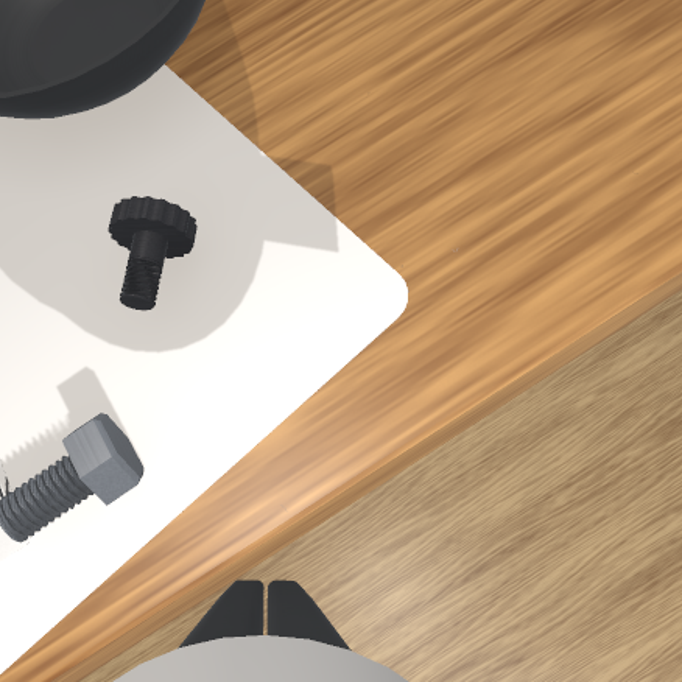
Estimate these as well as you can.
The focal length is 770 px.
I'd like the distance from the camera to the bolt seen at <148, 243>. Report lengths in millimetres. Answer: 335 mm, roughly.
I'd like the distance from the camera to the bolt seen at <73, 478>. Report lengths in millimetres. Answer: 302 mm, roughly.
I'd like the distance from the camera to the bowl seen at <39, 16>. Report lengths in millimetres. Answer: 444 mm, roughly.
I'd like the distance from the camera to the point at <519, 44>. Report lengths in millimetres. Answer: 366 mm, roughly.
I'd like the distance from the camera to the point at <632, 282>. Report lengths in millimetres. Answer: 307 mm, roughly.
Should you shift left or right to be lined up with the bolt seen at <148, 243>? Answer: Left, that's it.
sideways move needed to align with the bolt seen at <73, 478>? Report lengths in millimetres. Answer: For the bolt seen at <73, 478>: 77 mm to the left.
